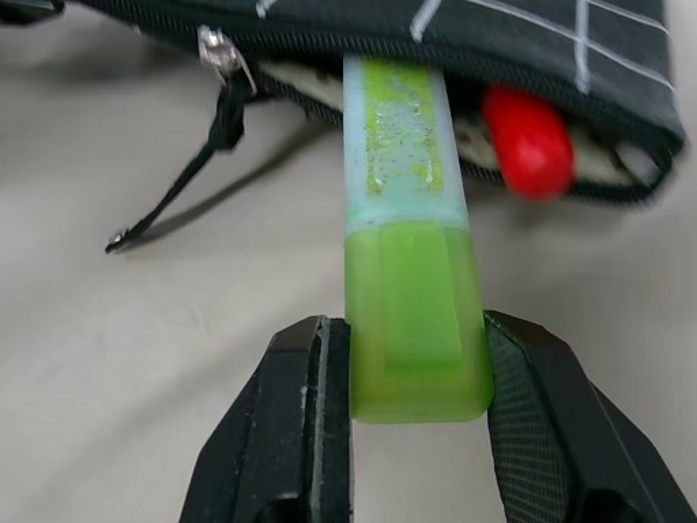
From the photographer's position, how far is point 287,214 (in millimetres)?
186

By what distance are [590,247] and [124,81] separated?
0.618 ft

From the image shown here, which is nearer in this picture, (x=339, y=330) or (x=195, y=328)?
(x=339, y=330)

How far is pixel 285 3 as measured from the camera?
5.29 inches

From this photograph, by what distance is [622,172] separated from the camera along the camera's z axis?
136mm

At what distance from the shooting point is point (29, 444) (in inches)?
6.25

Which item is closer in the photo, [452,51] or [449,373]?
[449,373]

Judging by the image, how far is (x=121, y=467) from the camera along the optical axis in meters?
0.153

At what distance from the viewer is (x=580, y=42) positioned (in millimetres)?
133

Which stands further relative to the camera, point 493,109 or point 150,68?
point 150,68

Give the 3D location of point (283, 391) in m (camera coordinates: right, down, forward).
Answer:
(-0.008, 0.016, 0.068)

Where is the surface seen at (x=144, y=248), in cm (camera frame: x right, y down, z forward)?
(-7.0, -0.4, 18.6)

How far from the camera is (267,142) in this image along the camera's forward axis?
20.0cm

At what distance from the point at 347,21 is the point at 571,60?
0.177ft

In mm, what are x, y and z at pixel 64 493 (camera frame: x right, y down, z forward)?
(-81, 67, 151)

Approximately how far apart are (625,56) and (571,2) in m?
0.023

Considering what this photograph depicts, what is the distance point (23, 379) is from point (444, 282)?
145mm

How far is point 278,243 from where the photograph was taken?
0.181 meters

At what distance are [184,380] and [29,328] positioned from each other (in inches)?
2.31

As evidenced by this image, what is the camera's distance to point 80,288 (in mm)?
181

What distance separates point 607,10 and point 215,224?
0.444 ft

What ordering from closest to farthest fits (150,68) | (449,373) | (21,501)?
1. (449,373)
2. (21,501)
3. (150,68)

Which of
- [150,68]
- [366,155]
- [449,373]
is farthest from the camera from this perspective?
[150,68]
